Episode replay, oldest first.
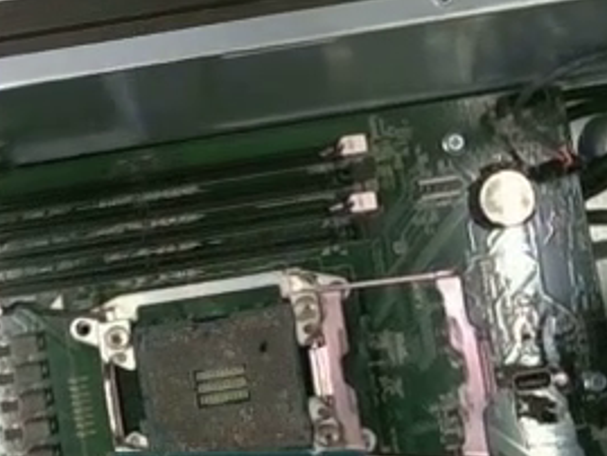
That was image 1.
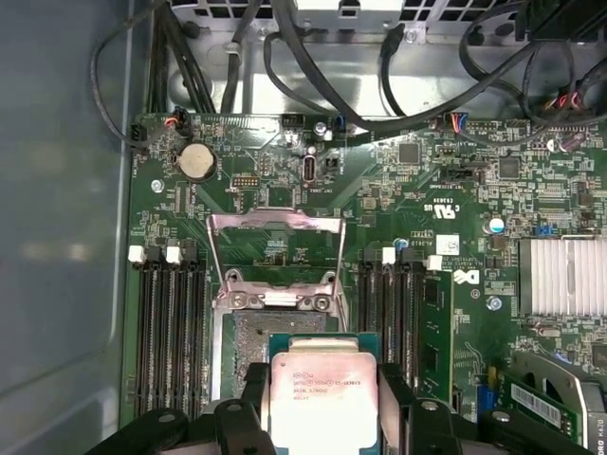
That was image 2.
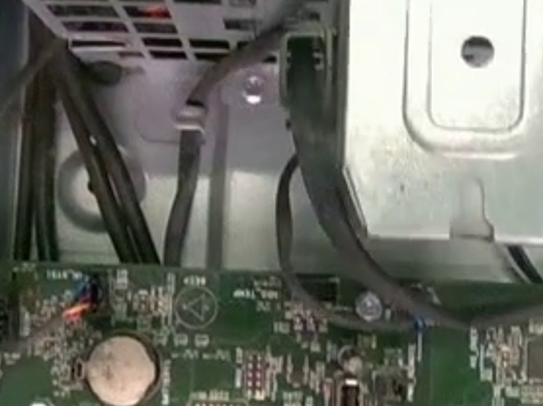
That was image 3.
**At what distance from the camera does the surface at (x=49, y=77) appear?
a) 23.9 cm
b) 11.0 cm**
a

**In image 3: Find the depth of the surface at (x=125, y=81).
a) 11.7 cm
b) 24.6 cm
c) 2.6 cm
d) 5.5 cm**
b

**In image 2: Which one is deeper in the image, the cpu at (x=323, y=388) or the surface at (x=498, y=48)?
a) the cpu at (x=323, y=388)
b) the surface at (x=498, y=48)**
b

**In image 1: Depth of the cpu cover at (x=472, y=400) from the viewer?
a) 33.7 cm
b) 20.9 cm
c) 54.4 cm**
a

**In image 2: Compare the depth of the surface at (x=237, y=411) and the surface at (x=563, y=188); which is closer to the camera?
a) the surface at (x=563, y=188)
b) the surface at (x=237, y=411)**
b

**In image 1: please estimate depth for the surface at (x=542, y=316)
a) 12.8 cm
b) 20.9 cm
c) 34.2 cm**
c

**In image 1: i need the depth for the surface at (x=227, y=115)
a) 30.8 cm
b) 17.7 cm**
a

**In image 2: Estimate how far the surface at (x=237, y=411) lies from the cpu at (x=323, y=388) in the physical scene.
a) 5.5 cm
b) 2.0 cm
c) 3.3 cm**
a

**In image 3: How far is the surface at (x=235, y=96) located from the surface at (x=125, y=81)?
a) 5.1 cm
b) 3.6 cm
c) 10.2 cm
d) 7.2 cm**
b

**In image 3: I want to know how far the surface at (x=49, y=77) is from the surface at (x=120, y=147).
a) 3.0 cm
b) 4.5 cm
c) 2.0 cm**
a

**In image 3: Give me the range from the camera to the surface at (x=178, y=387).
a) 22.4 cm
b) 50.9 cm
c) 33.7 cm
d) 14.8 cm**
a

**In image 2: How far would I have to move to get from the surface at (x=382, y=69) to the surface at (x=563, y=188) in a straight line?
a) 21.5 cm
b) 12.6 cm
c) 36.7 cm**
b

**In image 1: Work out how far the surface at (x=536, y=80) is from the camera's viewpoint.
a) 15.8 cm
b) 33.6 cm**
b

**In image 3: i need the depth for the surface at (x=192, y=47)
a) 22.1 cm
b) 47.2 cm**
a

